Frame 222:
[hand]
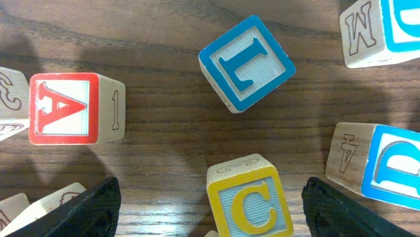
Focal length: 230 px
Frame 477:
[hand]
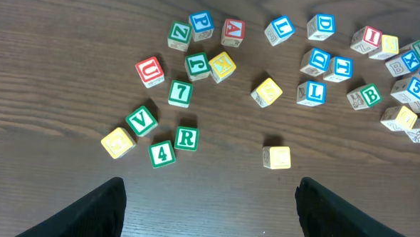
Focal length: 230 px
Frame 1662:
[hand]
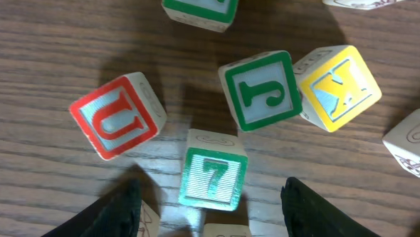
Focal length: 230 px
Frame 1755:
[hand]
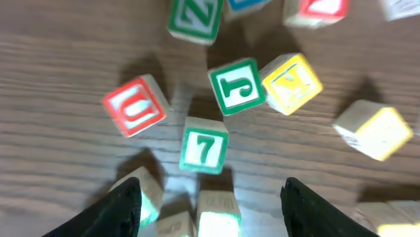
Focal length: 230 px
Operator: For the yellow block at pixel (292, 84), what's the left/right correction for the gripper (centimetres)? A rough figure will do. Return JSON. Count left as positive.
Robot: {"left_cm": -6}
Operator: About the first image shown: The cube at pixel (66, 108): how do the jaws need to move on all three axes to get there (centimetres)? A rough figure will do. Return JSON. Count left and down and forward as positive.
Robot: {"left_cm": 6, "down_cm": -3, "forward_cm": 1}
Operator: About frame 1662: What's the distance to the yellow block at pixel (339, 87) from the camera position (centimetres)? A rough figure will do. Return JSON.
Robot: {"answer_cm": 10}
